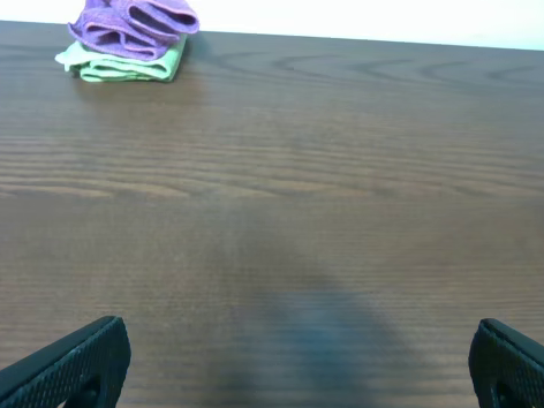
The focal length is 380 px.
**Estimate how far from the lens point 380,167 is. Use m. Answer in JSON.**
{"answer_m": 0.358}

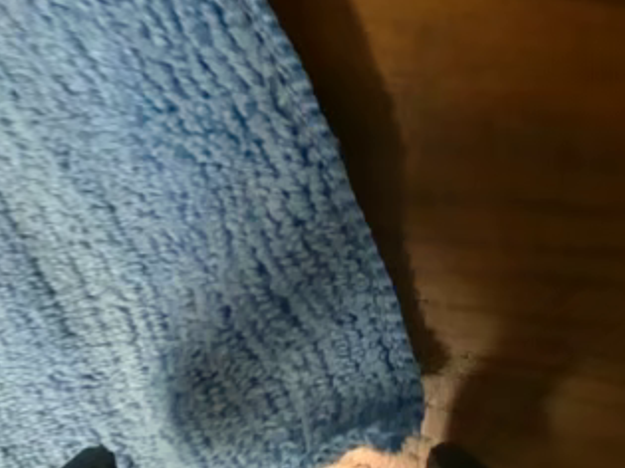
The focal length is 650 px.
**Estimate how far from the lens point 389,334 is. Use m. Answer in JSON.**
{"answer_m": 0.095}

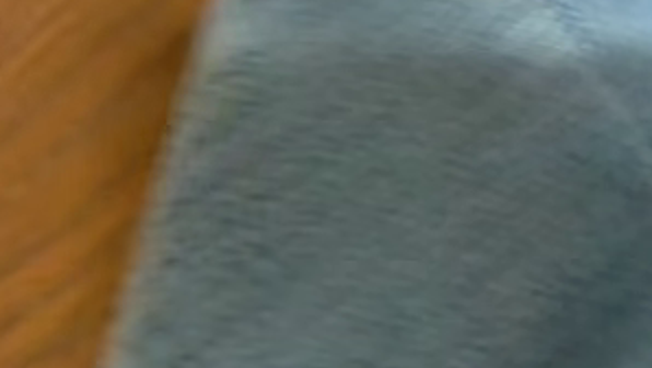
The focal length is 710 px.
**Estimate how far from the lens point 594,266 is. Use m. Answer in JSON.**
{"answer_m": 0.134}

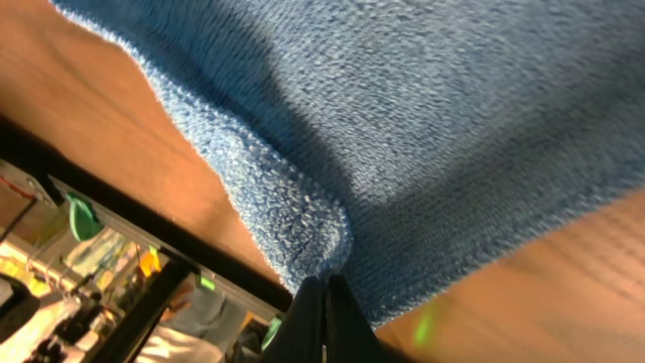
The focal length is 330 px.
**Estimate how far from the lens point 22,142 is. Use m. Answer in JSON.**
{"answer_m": 0.319}

